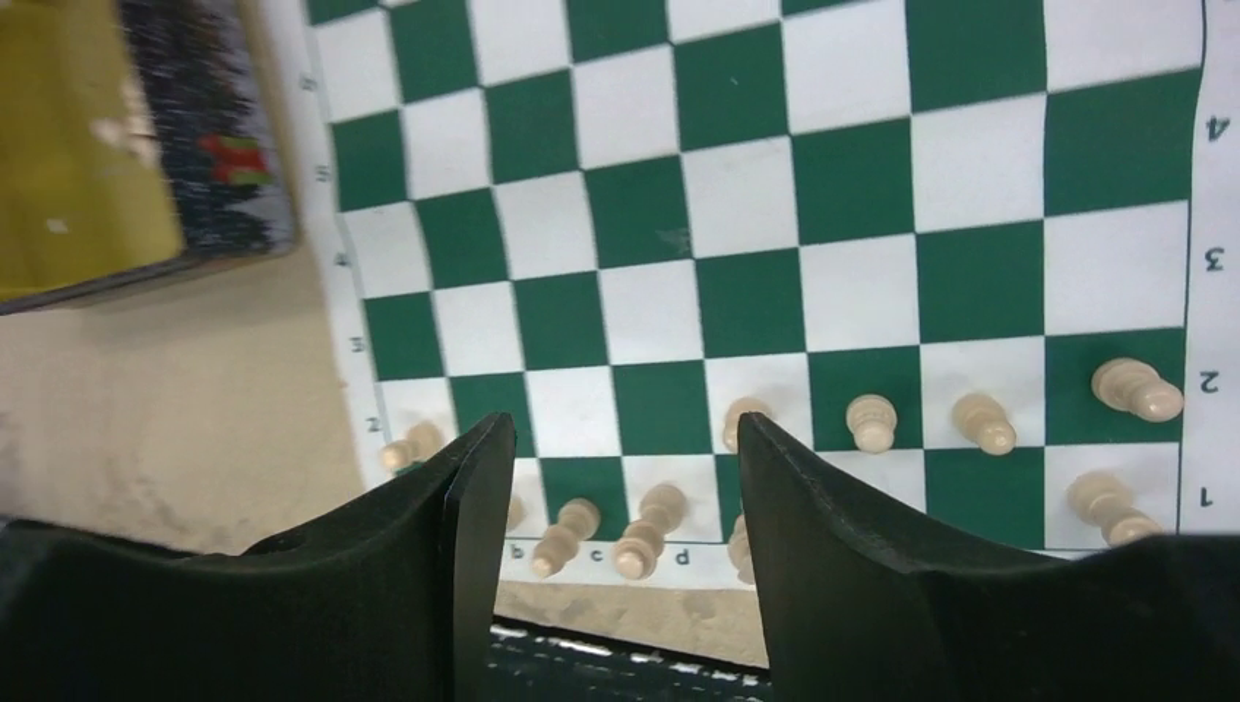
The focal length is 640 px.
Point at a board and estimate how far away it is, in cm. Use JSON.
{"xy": [668, 208], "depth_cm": 22.7}
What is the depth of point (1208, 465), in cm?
19.5
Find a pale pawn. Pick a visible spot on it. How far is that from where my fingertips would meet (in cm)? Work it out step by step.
Where the fingertips would meet: at (624, 426), depth ≈ 15.0 cm
Pale pawn: at (1129, 386), depth ≈ 18.2 cm
Forward = object depth - fingertip depth = 18.2 - 15.0 = 3.2 cm
Right of the fingertips ≈ 14.6 cm
Down from the fingertips ≈ -0.8 cm
Distance = √(forward² + right² + down²) = √(3.2² + 14.6² + (-0.8)²) = 15.0 cm
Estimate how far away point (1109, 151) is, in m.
0.185
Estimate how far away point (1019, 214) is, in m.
0.195
